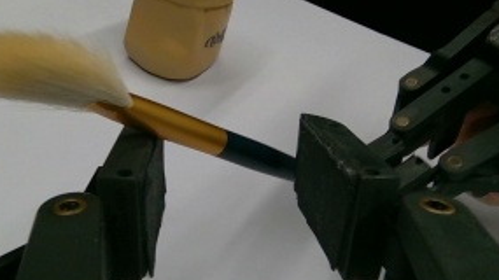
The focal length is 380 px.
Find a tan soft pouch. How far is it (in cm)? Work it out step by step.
Position in the image: (179, 16)
Opposite edges: (134, 0), (226, 23)
Span in the image = √((226 - 134)² + (23 - 0)²) = 95 px
Physical span ≈ 6.8 cm
Distance = focal length · physical span / span in the image = 380 · 6.8 / 95 = 27.2 cm
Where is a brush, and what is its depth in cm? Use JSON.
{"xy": [32, 67], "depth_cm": 7.5}
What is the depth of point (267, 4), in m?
0.448
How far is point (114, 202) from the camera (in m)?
0.076
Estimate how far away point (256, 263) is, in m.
0.192
